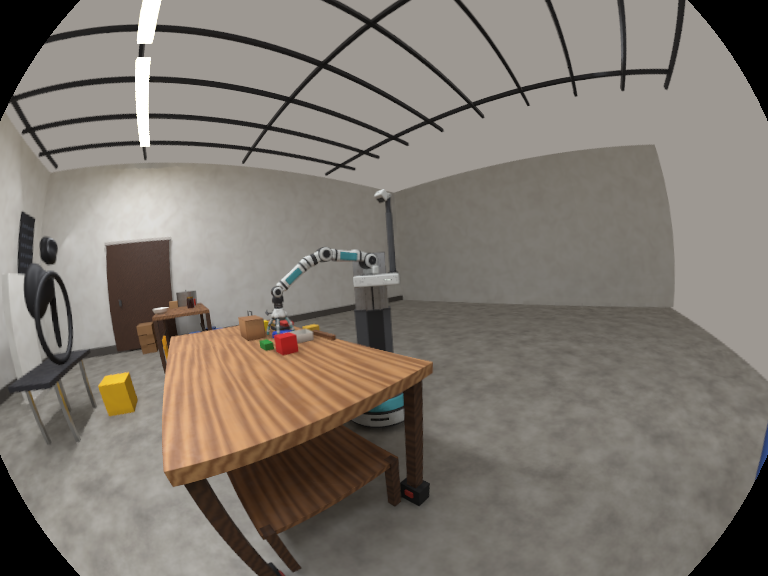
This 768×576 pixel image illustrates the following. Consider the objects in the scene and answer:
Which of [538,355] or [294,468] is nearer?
[294,468]

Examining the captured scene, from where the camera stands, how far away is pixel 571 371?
2.156m

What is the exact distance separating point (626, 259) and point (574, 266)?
1.537 m

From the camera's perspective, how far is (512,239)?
6490 millimetres

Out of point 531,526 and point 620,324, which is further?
point 620,324

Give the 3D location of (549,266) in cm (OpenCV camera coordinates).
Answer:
(448.6, -58.3, 581.2)

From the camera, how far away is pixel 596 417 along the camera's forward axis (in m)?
1.299

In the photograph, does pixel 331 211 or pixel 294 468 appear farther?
pixel 331 211

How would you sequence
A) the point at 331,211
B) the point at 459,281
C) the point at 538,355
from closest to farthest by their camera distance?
the point at 538,355 < the point at 331,211 < the point at 459,281

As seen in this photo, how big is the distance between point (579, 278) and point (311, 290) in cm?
736.6

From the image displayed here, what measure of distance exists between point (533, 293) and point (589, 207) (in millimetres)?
2894

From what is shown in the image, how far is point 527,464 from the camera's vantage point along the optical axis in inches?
43.77

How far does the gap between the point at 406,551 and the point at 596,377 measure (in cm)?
244.9

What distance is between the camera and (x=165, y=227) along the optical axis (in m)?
4.014

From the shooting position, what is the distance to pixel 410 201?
8873mm

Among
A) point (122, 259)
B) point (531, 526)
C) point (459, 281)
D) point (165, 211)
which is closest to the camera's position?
point (531, 526)

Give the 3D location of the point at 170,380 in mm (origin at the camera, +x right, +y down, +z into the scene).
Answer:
(-896, 388, 741)

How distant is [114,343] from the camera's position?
3.078m

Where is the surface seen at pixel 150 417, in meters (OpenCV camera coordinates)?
(-2.317, 1.285, 1.491)

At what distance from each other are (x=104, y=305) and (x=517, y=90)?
9.058 metres

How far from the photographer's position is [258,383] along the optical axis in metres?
0.808

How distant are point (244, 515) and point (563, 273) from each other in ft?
24.488

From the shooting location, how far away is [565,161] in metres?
4.985
